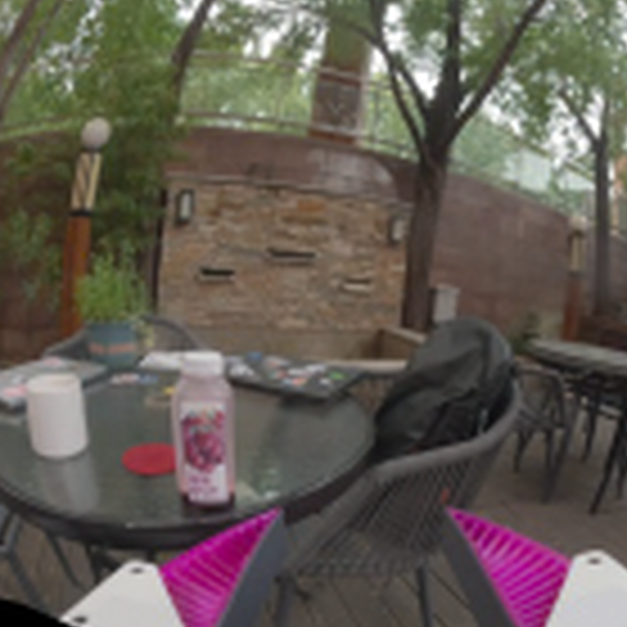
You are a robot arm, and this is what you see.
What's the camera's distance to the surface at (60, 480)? 36.2 cm
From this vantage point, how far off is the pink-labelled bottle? 34.6 cm
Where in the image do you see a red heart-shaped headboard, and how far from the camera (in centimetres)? No red heart-shaped headboard visible
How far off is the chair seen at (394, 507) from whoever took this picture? 59.7 cm
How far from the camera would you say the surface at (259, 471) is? 45.4 cm
